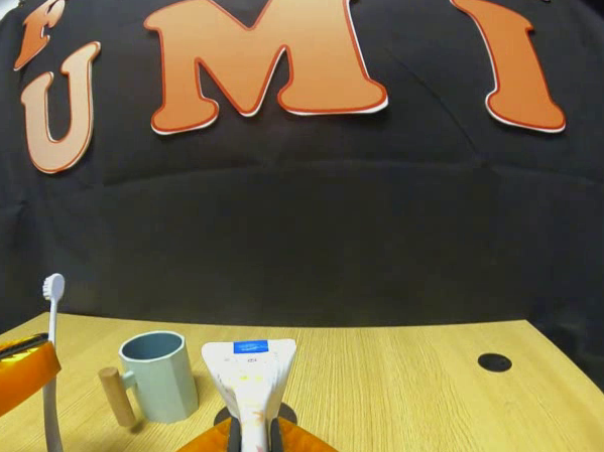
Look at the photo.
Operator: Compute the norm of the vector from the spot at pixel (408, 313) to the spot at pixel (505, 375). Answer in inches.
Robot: approx. 8.0in
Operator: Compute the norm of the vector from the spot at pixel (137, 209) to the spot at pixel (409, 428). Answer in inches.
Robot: approx. 21.6in
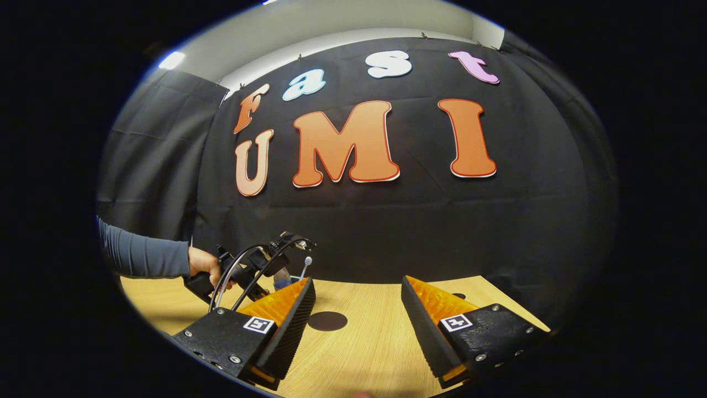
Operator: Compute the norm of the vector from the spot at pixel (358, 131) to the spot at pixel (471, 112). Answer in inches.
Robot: approx. 14.6in
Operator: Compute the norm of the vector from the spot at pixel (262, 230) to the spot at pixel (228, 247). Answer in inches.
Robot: approx. 13.0in
